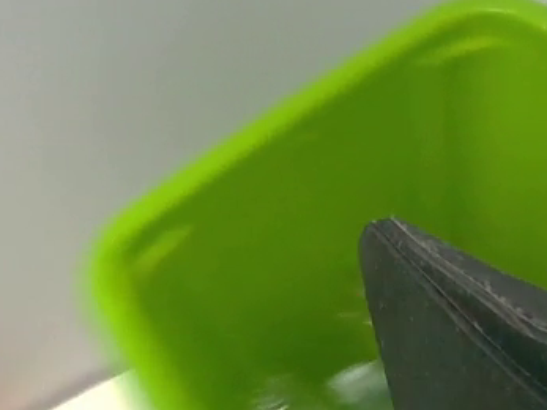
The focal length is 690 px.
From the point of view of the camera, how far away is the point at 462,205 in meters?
0.504

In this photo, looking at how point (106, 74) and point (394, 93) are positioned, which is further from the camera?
point (106, 74)

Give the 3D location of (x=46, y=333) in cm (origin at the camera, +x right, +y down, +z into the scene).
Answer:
(-21.8, 12.3, 64.5)

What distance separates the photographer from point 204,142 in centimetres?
58.4

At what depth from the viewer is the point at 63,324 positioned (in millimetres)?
648

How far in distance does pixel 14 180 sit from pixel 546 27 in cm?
37.6

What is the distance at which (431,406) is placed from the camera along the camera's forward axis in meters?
0.119

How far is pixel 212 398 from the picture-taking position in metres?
0.378

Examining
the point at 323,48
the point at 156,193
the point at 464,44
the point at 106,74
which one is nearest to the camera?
the point at 156,193

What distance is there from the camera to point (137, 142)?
0.548m

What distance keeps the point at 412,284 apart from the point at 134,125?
43.8 cm

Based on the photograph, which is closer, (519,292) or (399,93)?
(519,292)

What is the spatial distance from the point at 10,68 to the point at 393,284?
387 millimetres

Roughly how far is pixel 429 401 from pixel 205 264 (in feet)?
0.947

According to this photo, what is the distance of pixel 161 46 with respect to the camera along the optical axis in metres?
0.498

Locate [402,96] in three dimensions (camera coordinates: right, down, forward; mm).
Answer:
(77, -67, 429)

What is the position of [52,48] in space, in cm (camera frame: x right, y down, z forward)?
(-15.3, -10.8, 45.2)

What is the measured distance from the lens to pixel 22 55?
1.456ft

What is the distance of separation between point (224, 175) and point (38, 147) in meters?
0.200

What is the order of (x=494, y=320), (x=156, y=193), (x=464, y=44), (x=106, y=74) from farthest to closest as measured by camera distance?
(x=106, y=74)
(x=464, y=44)
(x=156, y=193)
(x=494, y=320)

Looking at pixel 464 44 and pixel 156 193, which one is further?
pixel 464 44

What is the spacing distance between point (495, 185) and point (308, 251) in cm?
13.0

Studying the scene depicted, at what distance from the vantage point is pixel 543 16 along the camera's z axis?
1.242ft
